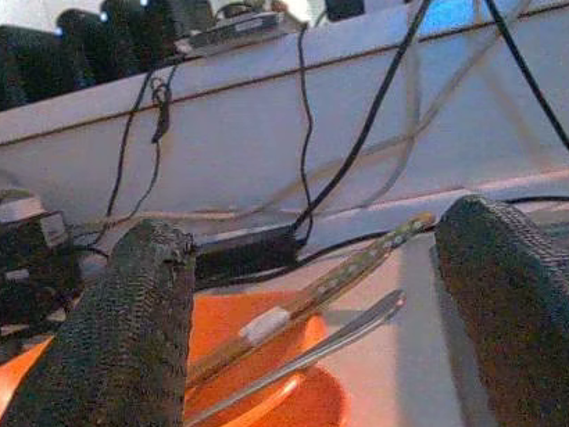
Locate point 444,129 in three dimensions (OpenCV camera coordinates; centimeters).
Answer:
(16.4, -8.6, 57.0)

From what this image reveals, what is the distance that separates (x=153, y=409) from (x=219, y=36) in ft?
1.72

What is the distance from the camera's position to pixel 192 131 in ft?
2.04

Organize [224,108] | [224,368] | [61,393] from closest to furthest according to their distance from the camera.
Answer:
[61,393], [224,368], [224,108]

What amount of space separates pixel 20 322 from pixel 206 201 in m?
0.23

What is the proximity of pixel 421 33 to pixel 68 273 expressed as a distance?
0.46 meters

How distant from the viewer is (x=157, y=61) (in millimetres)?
672

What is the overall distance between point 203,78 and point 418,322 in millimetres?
353

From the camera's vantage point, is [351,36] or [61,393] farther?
[351,36]

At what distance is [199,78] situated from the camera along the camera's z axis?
1.968ft

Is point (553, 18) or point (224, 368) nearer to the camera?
point (224, 368)

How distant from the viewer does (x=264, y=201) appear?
0.62 meters

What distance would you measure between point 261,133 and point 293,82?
65mm

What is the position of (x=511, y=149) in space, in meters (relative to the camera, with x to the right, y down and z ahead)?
(0.230, -0.065, 0.564)

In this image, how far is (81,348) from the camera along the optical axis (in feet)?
0.22

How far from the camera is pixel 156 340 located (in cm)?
7.7

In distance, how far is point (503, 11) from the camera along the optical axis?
1.706 ft

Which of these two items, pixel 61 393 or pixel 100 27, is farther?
pixel 100 27

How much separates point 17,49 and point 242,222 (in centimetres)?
37.0

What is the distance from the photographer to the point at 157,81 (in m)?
0.60

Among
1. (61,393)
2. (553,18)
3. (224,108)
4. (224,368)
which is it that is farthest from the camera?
(224,108)

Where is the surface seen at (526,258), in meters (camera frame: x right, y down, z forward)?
(0.033, 0.006, 0.076)

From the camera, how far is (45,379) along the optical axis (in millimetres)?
65
